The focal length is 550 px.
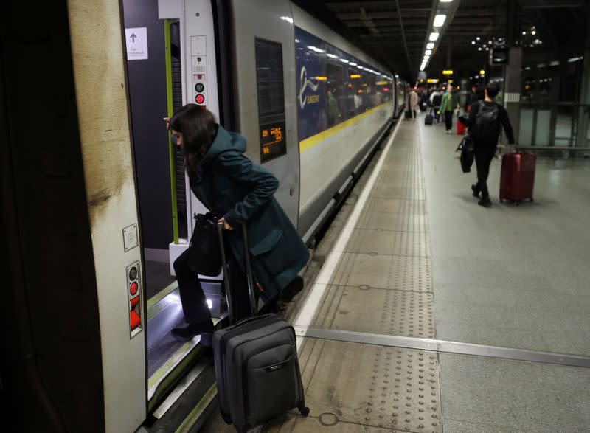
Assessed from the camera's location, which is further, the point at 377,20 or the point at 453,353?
the point at 377,20

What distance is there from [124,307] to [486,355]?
2.39 meters

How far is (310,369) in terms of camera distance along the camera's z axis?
333 cm

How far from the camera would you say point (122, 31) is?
198cm

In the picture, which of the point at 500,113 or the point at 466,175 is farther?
the point at 466,175

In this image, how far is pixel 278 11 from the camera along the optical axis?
4004mm

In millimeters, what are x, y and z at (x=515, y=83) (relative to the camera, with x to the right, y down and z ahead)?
(4617, -2784, 11453)

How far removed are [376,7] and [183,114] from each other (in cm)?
1172

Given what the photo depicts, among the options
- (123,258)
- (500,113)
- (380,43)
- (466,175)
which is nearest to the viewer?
(123,258)

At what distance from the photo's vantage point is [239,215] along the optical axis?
2.79m

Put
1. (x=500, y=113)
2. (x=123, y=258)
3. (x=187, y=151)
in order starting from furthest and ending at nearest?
(x=500, y=113), (x=187, y=151), (x=123, y=258)

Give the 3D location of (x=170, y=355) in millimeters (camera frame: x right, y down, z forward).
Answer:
(-700, 785, 3076)

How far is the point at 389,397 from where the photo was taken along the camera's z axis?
9.95ft

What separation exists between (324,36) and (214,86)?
3257 mm

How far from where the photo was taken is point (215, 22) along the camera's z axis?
3.17 meters

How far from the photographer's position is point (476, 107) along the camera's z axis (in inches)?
294

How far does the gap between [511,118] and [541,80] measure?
240 centimetres

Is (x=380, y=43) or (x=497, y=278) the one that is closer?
(x=497, y=278)

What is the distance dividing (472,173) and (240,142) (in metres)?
8.32

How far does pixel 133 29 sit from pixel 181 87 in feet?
3.26

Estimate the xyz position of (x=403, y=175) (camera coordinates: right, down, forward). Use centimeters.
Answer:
(211, -80, 1061)

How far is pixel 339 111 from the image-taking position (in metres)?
7.41

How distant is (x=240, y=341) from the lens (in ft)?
8.23
